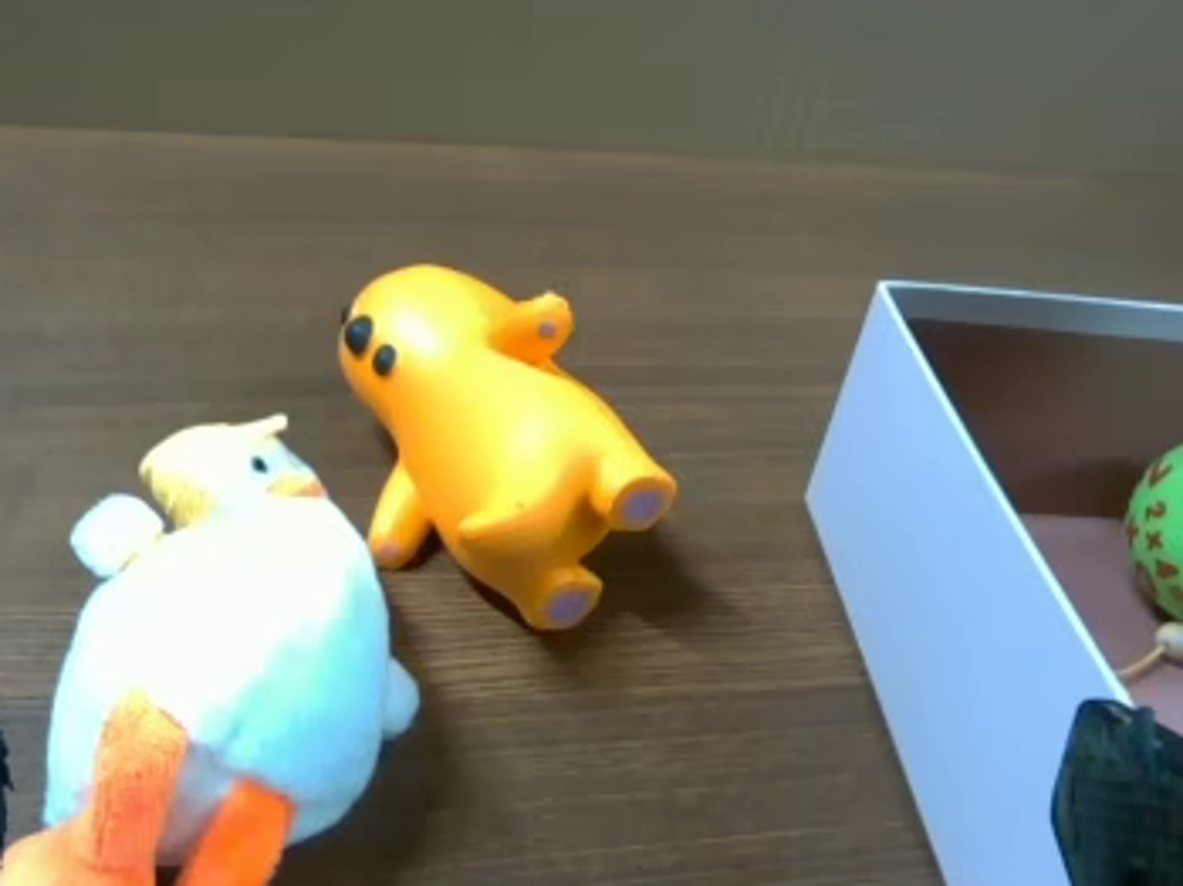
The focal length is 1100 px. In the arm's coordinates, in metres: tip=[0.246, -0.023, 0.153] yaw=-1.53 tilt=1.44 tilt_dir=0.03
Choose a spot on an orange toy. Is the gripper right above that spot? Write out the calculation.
Orange toy: pixel (522, 475)
Spot straight below the gripper: below the image
Offset right in the image ≈ 0.010 m
Offset up in the image ≈ 0.177 m
Image right, in the arm's axes = (cos(yaw), sin(yaw)) = (cos(-1.53), sin(-1.53)) = (0.041, -0.999)
Image up, in the arm's axes = (-sin(yaw), cos(yaw)) = (0.999, 0.041)
Move = offset right × image right + offset up × image up = 0.010 × (0.041, -0.999) + 0.177 × (0.999, 0.041) = (0.177, -0.003) m
Target = tip + move = (0.246, -0.023) + (0.177, -0.003) = (0.423, -0.026) m
Length of the move = √(0.177² + (-0.003)²) = 0.177 m
Lined up (within 0.02 m)? 0.177 ≥ 0.02, so no
